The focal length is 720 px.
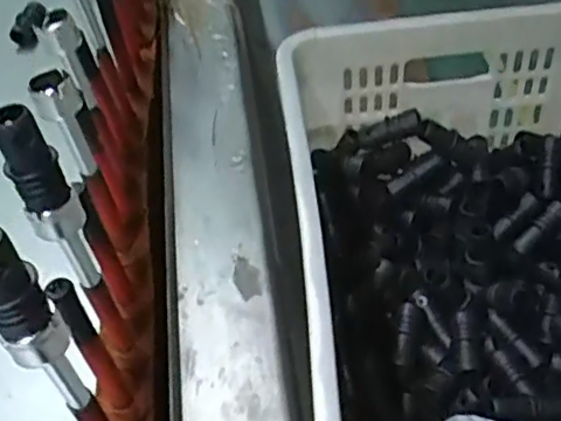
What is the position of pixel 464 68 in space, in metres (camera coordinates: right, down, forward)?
(0.208, -0.160, 0.814)

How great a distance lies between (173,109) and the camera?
91.8 centimetres

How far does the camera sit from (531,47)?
2.596ft

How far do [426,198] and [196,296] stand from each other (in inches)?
11.82

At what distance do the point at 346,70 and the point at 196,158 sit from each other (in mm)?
195

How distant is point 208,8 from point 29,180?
0.68m

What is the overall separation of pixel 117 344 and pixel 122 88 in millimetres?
355

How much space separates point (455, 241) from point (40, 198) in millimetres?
498

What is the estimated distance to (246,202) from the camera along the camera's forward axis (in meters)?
0.76

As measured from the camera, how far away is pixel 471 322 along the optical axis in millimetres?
763

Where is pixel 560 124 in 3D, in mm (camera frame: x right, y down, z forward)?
(336, -103, 858)

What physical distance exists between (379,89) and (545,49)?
18.7 cm

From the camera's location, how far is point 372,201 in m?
0.81

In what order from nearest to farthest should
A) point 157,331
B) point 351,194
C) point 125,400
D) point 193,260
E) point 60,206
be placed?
point 60,206 → point 125,400 → point 157,331 → point 193,260 → point 351,194

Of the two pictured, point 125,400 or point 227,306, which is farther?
point 227,306

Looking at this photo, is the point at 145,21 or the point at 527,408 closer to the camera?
the point at 527,408

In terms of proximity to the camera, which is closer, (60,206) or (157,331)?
(60,206)

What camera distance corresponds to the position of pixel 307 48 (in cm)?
78.7

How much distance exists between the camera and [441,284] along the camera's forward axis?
773 mm

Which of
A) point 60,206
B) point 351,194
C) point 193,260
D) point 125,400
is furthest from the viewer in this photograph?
point 351,194

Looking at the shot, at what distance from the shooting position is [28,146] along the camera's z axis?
0.44m

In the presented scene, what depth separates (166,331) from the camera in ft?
2.10

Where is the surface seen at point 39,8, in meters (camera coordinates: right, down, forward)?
(-0.339, -0.283, 1.047)
